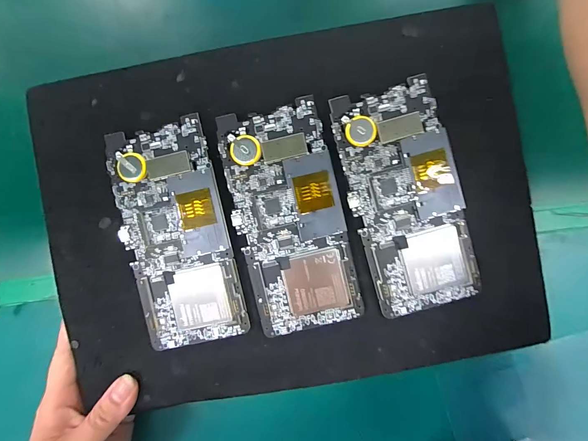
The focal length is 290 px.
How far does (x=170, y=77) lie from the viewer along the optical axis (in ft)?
0.678

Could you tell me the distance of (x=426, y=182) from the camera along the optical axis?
19.8 centimetres

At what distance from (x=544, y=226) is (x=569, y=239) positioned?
2.1cm

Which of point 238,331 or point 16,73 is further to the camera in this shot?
point 16,73

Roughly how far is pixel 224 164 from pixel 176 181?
0.035 m

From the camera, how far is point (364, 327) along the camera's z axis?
0.693ft

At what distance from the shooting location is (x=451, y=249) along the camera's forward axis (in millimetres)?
203

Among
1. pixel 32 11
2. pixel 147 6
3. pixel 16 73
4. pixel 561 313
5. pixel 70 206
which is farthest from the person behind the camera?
pixel 147 6

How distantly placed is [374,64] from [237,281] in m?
0.185

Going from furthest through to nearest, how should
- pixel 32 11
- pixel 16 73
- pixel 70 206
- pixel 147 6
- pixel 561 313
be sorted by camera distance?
pixel 147 6 > pixel 32 11 > pixel 16 73 > pixel 561 313 > pixel 70 206

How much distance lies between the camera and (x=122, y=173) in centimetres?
20.2

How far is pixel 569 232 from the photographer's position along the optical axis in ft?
0.842

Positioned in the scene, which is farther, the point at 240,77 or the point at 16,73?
the point at 16,73

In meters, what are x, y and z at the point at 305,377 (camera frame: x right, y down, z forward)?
(0.008, 0.112, 0.212)

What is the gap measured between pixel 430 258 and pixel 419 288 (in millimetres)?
23

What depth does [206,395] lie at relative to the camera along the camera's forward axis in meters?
0.220

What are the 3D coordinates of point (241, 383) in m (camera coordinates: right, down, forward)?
(-0.038, 0.118, 0.216)

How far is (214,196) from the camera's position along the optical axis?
20.0cm

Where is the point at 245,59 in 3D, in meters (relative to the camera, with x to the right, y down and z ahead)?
(-0.035, -0.115, 0.202)

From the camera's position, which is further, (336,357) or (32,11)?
(32,11)

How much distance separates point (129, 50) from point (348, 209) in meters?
0.514

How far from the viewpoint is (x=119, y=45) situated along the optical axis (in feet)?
1.545

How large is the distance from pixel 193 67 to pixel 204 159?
68mm
